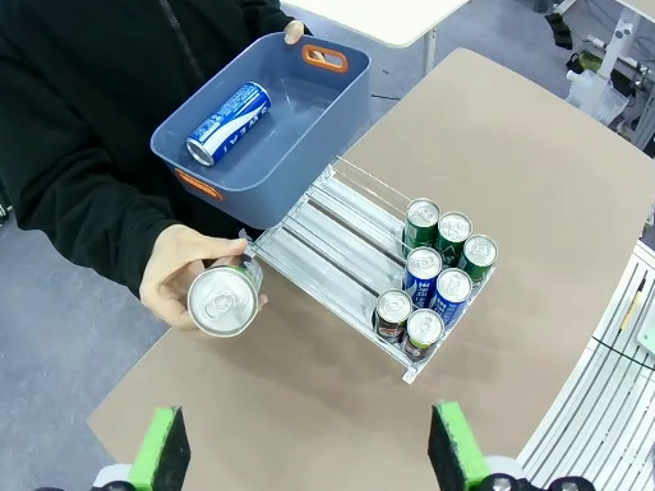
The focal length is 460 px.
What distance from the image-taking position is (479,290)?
2.469ft

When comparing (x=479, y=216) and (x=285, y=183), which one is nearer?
(x=285, y=183)

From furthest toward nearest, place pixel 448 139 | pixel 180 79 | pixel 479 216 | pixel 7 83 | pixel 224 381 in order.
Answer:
pixel 448 139, pixel 479 216, pixel 224 381, pixel 180 79, pixel 7 83

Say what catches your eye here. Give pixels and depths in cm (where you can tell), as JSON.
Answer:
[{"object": "white wire dispenser", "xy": [333, 235]}, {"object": "black Pepsi can", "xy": [221, 301], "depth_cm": 40.3}]

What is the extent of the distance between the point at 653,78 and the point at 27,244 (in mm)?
3654

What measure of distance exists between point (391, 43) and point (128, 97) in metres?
0.735

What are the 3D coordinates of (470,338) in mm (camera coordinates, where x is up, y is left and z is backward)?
(-154, -241, -734)

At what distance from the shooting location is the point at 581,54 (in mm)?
2242

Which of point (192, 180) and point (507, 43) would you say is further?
point (507, 43)

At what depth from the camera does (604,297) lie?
743 millimetres

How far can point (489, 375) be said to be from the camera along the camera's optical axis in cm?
70.2

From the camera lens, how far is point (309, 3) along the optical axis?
3.986ft

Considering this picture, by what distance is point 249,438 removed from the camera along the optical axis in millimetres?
684

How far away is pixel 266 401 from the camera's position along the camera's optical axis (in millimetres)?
712

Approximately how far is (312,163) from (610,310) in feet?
2.412

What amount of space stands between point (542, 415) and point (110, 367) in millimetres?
1594

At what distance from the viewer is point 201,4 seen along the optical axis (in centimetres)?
63.2

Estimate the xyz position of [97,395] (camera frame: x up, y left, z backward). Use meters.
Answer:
(-0.592, 0.912, -1.596)
